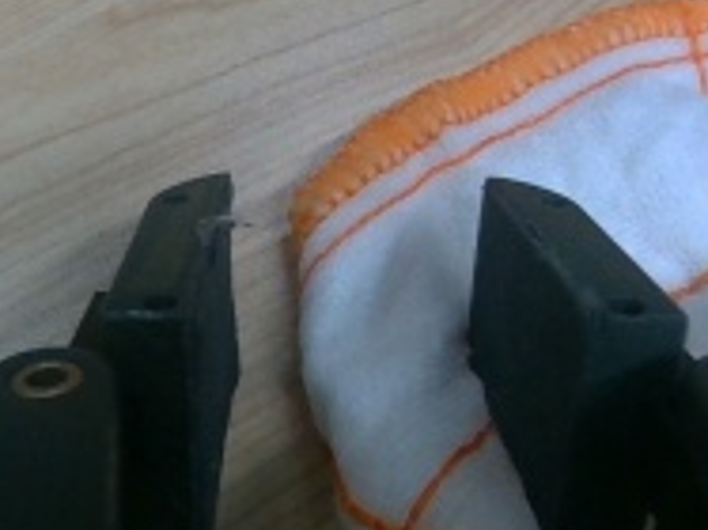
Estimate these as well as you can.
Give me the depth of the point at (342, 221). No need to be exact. Approximately 10 cm.
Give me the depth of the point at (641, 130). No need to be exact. Approximately 11 cm.
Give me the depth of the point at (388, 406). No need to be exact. Approximately 9 cm.
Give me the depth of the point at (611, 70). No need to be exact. Approximately 12 cm.
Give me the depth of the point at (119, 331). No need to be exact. Approximately 7 cm.
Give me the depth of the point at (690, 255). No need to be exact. Approximately 10 cm.
